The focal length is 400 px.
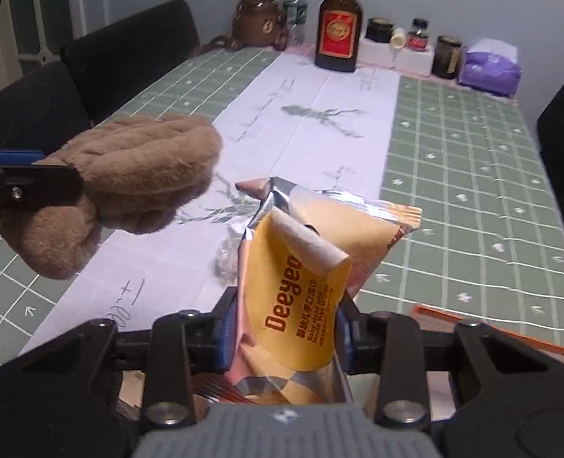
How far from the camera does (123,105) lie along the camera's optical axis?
71.7cm

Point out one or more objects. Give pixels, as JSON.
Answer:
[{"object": "orange tray", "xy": [563, 355]}]

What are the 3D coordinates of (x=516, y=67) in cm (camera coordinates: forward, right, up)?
(79.6, 56.4, 37.8)

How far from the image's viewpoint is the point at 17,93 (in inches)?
20.13

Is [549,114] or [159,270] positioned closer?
[159,270]

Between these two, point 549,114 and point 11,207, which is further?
point 549,114

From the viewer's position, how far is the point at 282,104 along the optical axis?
2.378 feet

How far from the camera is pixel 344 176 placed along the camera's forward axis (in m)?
0.572

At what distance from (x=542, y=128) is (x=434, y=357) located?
0.906 m

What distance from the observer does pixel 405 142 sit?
0.653 meters

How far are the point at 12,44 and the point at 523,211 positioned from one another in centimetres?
206.4

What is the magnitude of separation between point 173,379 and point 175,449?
20mm

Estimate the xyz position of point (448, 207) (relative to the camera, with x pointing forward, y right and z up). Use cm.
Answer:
(53.4, 23.3, 2.8)

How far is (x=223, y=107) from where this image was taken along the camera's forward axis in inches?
27.69

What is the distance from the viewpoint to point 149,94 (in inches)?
29.03

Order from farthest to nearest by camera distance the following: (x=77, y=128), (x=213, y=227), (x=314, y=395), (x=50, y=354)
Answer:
(x=77, y=128), (x=213, y=227), (x=314, y=395), (x=50, y=354)

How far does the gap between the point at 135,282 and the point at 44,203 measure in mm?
277

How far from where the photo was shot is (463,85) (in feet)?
2.847
